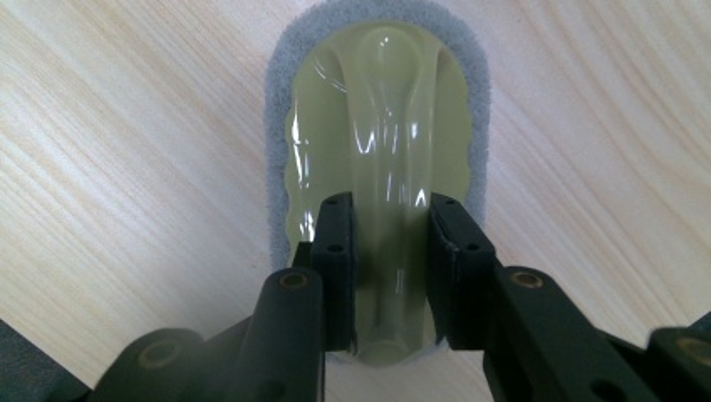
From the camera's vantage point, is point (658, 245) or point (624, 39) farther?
point (658, 245)

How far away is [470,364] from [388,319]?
11.7cm

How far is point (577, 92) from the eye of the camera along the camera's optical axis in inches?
5.91

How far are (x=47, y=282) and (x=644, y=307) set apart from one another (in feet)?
0.901

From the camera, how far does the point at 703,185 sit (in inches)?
6.31

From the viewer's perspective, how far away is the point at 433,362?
177mm

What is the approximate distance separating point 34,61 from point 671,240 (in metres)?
0.280

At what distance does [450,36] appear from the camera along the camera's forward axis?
14.4 centimetres

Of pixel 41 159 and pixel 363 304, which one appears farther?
pixel 41 159

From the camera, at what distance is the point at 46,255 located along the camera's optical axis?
156 mm

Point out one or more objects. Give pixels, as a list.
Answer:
- sponge (378, 126)

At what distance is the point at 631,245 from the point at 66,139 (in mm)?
249

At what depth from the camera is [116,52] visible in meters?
0.140

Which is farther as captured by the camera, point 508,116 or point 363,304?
point 508,116

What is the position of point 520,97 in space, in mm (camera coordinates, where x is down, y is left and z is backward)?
(-42, -68, -150)

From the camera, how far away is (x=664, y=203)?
0.162m

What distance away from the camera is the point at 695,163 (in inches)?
6.22

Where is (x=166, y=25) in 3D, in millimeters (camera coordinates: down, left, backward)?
(-67, 72, -139)
